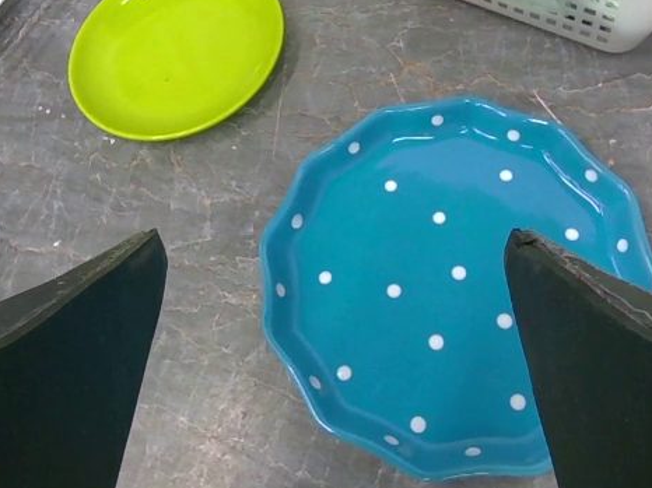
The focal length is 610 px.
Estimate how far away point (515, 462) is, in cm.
26.2
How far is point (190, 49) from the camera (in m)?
0.416
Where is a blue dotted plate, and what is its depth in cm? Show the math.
Position in the image: (448, 172)
Edge pixels: (347, 439), (550, 123)
Size in the image = sqrt((550 - 347)^2 + (439 - 123)^2) = 376 px
True size ≈ 19.3 cm
Distance from the camera = focal length * true size / size in the image = 610 * 19.3 / 376 = 31.3 cm
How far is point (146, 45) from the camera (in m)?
0.422
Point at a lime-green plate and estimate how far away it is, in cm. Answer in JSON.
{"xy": [175, 48], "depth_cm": 41.9}
